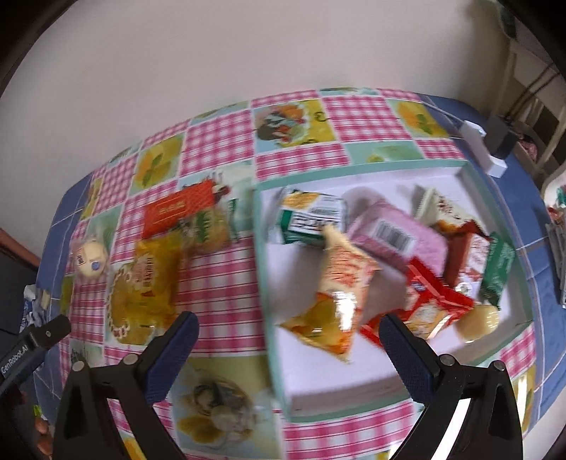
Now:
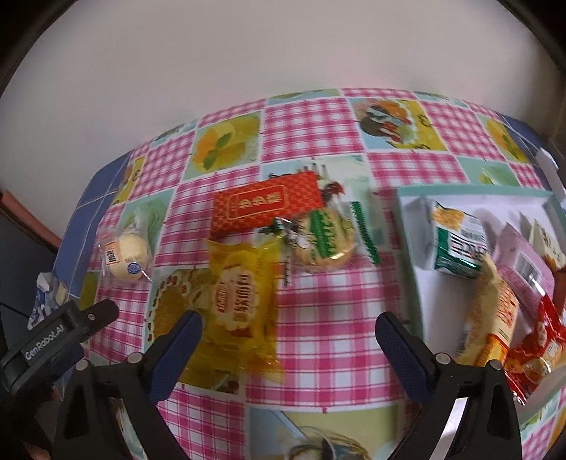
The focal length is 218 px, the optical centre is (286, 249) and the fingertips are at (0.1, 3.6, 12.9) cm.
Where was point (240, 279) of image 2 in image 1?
[147, 260]
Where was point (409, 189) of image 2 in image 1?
[273, 182]
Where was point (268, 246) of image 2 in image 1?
[170, 238]
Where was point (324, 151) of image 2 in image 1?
[223, 161]
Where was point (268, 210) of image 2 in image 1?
[176, 214]
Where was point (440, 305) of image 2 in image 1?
[298, 271]
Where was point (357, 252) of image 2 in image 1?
[230, 237]
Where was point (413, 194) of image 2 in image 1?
[277, 186]
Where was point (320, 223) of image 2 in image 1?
[202, 219]
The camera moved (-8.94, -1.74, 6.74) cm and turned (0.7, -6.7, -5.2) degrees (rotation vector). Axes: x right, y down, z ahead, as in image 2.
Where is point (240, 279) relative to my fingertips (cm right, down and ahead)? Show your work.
Same point in image 1: (147, 260)
Lens distortion: too large to triangulate
Depth ≈ 13.8 cm
Right of the camera = (x − centre x) × depth / focal length = (240 − 286) × 13.8 / 218 = -2.9 cm
Down from the camera = (y − centre y) × depth / focal length = (279 − 249) × 13.8 / 218 = 1.9 cm
From the fingertips = (right, down, depth) − fingertips = (-2.9, 1.9, 13.8) − (0.1, 3.6, 12.9) = (-3.0, -1.7, 0.9) cm
Between the fingers? maybe
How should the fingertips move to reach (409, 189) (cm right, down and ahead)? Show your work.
Same point in image 1: (273, 182)
Lens distortion: too large to triangulate
Depth ≈ 15.9 cm
Right of the camera ≈ 10.4 cm
Down from the camera ≈ -5.1 cm
From the fingertips = (right, down, depth) − fingertips = (10.4, -5.1, 15.9) − (0.1, 3.6, 12.9) = (10.3, -8.7, 3.0) cm
Between the fingers? no
